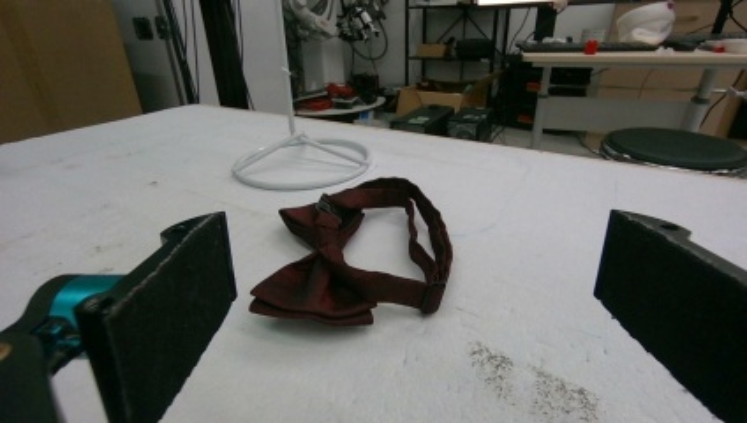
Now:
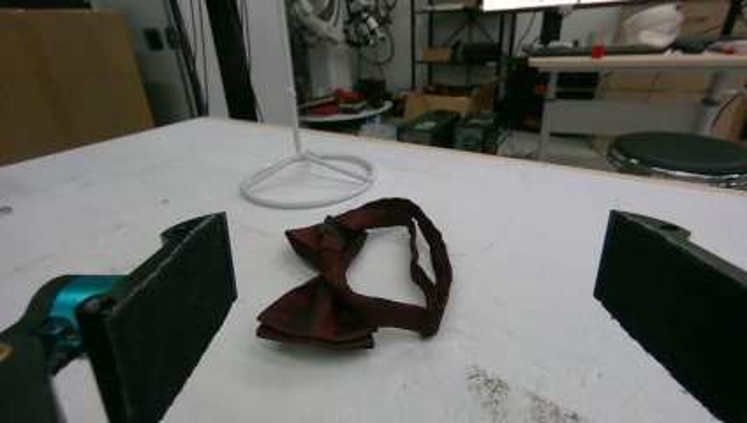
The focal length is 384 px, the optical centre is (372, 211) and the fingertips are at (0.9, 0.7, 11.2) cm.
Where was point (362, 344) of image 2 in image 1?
[360, 320]
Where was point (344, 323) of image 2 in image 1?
[342, 298]
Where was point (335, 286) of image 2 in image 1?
[332, 261]
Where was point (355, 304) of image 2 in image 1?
[352, 278]
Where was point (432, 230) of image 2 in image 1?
[431, 209]
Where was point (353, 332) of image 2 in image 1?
[351, 307]
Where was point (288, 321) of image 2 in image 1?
[282, 296]
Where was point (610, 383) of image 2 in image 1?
[616, 358]
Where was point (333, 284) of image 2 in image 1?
[330, 259]
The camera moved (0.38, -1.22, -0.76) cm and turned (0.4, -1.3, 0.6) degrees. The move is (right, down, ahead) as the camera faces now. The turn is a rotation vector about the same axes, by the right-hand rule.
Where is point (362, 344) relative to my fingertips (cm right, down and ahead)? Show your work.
Same point in image 1: (360, 320)
Lens distortion: small
Without the rotation = (360, 320) rotated by (-0.4, 1.3, -0.6) degrees = (370, 323)
Shift in y = 323 − 344 = -21 px
Pixels from centre = 323 − 211 = 112 px
Depth = (focal length × move down − pixels from centre × move ahead) / shift = (384 × (-1.22) − 112 × (-0.76)) / (-21) = (-468.48 − (-85.12)) / (-21) = -383.36 / (-21) = 18.3 cm
Right of the camera = (x − centre x) × depth / focal length = (362 − 372) × 18.3 / 384 = -0.5 cm
Down from the camera = (y − centre y) × depth / focal length = (344 − 211) × 18.3 / 384 = 6.3 cm
From the fingertips = (right, down, depth) − fingertips = (-0.5, 6.3, 18.3) − (0.9, 0.7, 11.2) = (-1.4, 5.6, 7.1) cm
Between the fingers? no
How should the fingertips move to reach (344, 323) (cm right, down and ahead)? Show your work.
Same point in image 1: (342, 298)
Lens distortion: small
Without the rotation = (342, 298) rotated by (-0.4, 1.3, -0.6) degrees = (352, 301)
Shift in y = 301 − 323 = -22 px
Pixels from centre = 301 − 211 = 90 px
Depth = (focal length × move down − pixels from centre × move ahead) / shift = (384 × (-1.22) − 90 × (-0.76)) / (-22) = (-468.48 − (-68.4)) / (-22) = -400.08 / (-22) = 18.2 cm
Right of the camera = (x − centre x) × depth / focal length = (344 − 372) × 18.2 / 384 = -1.3 cm
Down from the camera = (y − centre y) × depth / focal length = (323 − 211) × 18.2 / 384 = 5.3 cm
From the fingertips = (right, down, depth) − fingertips = (-1.3, 5.3, 18.2) − (0.9, 0.7, 11.2) = (-2.2, 4.6, 7.0) cm
Between the fingers? no
